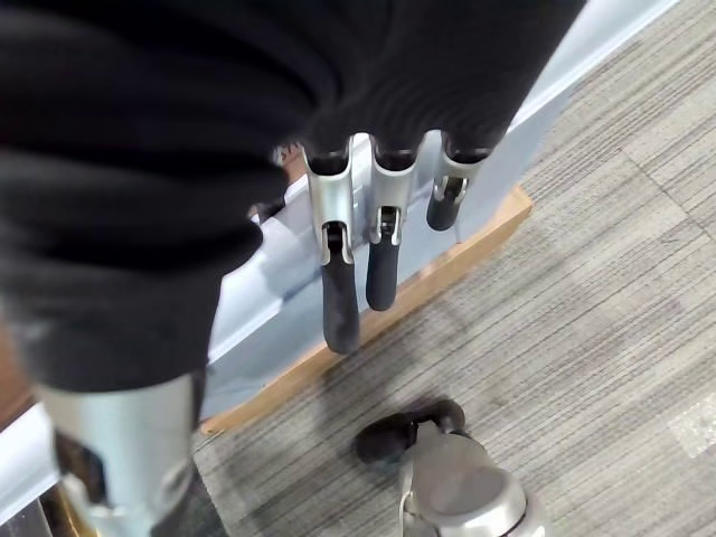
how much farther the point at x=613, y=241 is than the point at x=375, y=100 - 0.494 m
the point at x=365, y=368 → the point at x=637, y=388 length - 0.405 m
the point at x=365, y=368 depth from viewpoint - 0.602 m
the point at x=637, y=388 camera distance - 0.523 m
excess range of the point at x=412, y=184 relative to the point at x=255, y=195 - 0.070 m
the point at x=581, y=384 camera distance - 0.551 m
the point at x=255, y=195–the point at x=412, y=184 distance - 0.085 m
